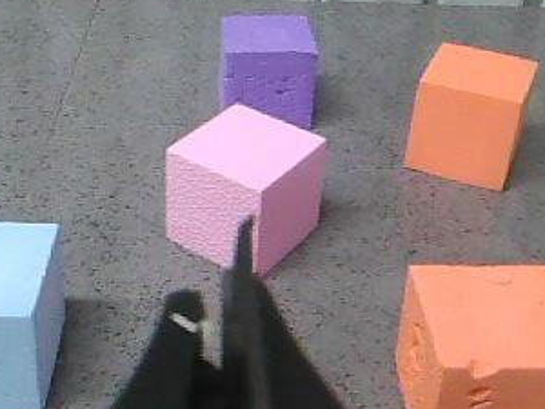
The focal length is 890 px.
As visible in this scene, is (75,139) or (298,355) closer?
(298,355)

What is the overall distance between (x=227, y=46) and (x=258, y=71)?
0.083 ft

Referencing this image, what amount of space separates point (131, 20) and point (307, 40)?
205 millimetres

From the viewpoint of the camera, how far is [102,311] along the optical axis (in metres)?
0.445

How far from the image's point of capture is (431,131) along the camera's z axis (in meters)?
0.544

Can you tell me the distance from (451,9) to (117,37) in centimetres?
28.7

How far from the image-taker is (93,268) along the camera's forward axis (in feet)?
1.543

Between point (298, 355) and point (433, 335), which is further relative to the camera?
point (433, 335)

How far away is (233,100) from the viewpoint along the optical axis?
1.879 feet

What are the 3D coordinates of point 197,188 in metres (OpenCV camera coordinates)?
(-0.039, -0.008, 0.459)

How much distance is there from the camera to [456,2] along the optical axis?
775 mm

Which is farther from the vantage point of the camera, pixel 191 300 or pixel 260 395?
pixel 191 300

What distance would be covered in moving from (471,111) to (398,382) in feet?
0.587

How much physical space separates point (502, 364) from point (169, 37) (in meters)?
0.425

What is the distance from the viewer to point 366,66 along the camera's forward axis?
673 millimetres

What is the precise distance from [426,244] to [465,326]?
0.140m

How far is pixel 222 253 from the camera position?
47.3 cm

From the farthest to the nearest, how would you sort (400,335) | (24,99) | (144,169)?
1. (24,99)
2. (144,169)
3. (400,335)

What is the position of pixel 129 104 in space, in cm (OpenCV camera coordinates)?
(-9.8, -6.9, 60.9)

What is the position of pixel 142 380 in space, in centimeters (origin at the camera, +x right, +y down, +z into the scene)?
(-1.3, 1.7, 9.1)

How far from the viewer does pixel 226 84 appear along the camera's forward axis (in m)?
0.565

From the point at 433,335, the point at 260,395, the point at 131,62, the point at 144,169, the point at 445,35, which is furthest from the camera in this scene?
the point at 445,35

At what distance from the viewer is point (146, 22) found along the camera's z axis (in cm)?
71.4
